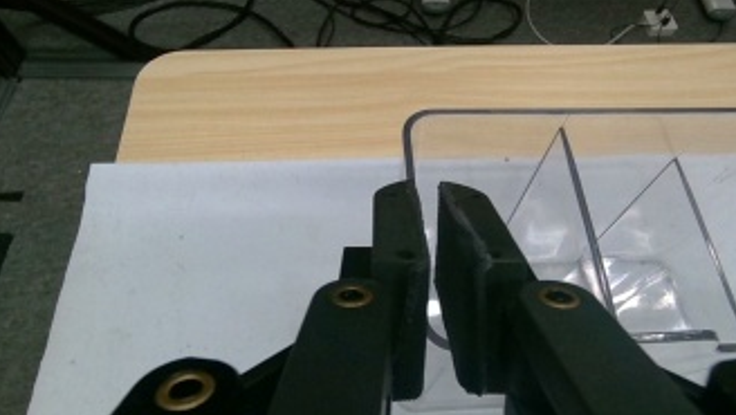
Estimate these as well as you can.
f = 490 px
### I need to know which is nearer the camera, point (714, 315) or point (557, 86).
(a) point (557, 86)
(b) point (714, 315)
(b)

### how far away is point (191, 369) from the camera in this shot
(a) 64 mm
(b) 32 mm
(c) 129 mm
(a)

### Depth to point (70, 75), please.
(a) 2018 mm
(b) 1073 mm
(b)

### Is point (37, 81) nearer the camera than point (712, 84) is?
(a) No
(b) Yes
(a)

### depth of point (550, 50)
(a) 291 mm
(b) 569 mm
(a)

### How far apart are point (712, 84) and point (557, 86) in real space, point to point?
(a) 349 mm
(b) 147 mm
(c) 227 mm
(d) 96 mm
(d)

